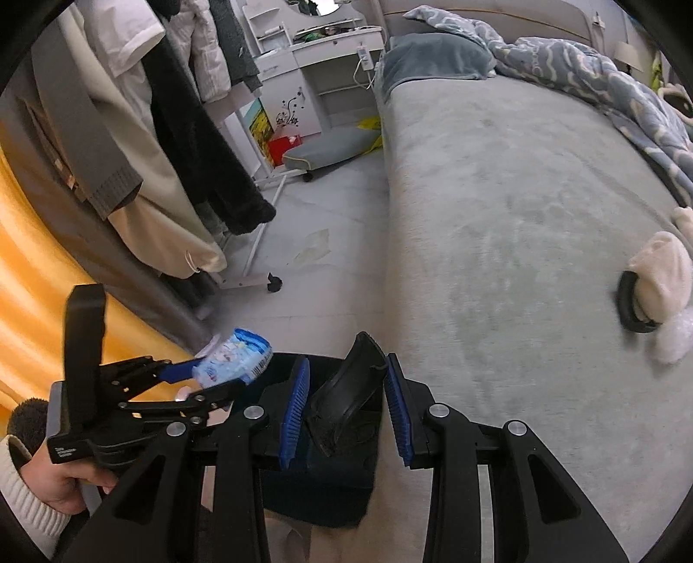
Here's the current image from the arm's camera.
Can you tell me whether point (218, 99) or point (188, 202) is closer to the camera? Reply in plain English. Comparing point (218, 99) with point (188, 202), the nearer to the camera is point (188, 202).
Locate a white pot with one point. No white pot in view, so I can't say.
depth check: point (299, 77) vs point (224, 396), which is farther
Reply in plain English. Of point (299, 77) and point (224, 396), the more distant from the viewpoint is point (299, 77).
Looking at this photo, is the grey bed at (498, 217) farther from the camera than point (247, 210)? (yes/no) no
